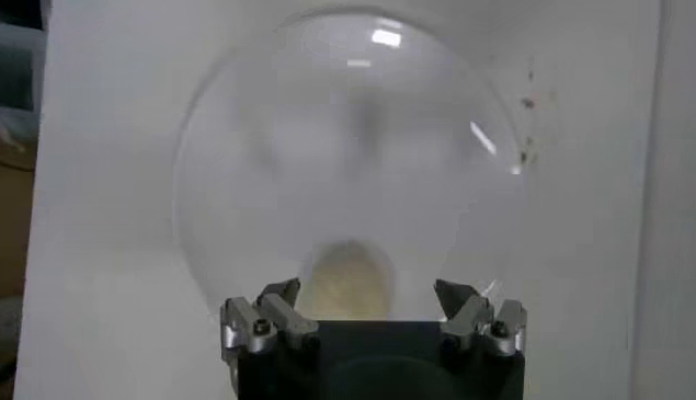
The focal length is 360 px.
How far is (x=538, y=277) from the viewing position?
0.375 m

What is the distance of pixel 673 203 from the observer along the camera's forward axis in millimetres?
362

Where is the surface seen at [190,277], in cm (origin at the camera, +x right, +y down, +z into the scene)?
(-14.0, 6.9, 31.9)

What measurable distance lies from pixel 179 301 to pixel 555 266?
0.378m

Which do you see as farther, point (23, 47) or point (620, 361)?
point (23, 47)

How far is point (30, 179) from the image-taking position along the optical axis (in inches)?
36.16

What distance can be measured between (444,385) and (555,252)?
31.6 centimetres

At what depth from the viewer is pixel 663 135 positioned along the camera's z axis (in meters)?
0.378

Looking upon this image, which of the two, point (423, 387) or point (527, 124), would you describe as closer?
point (423, 387)

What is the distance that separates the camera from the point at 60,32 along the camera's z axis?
30.4 centimetres

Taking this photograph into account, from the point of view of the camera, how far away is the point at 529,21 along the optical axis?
1.200ft

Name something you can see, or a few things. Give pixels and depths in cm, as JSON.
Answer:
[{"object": "plate", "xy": [348, 163], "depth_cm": 33.9}]

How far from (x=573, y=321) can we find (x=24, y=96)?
104.7cm

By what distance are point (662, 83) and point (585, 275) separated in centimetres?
22.4

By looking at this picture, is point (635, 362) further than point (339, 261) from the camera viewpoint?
Yes

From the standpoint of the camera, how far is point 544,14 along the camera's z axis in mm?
368

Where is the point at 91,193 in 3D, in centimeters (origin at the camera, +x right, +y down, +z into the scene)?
(-22.1, -0.6, 30.9)

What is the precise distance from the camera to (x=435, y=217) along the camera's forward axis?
1.154 ft
